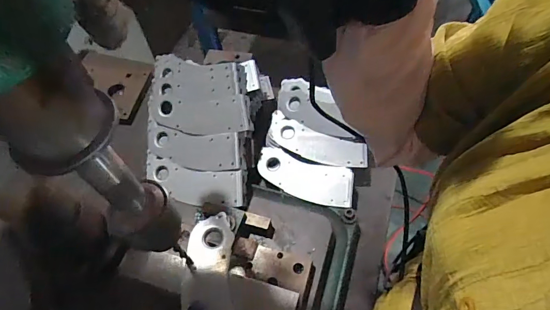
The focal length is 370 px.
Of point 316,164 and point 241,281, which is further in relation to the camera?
point 316,164

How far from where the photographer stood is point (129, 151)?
834mm

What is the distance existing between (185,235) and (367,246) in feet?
0.987

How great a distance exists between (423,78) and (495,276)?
0.151m

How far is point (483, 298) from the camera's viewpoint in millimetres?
221

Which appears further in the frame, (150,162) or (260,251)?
(150,162)

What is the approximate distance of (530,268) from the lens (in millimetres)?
206

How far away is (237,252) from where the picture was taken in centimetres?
54.8

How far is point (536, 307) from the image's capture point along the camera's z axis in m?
0.193

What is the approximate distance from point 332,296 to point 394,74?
38.6 centimetres

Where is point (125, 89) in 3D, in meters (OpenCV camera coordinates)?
(-0.337, -0.147, 0.844)

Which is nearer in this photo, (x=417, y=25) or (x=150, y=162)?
(x=417, y=25)

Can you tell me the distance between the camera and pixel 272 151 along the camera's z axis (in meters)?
0.687

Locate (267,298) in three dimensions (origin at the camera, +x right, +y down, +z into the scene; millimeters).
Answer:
(-9, 162, 422)

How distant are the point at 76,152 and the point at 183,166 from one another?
43.2 cm

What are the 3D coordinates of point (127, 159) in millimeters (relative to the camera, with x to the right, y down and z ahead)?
(-328, 9, 831)

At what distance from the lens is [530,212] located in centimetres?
21.6

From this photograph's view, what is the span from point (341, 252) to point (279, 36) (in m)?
0.942

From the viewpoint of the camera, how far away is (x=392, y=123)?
322mm

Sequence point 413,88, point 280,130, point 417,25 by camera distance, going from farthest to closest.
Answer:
point 280,130
point 413,88
point 417,25

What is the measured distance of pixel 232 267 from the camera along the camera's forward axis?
1.757 ft

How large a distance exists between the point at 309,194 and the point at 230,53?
1.245 feet

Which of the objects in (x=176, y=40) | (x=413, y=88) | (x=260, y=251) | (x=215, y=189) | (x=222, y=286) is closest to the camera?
(x=413, y=88)
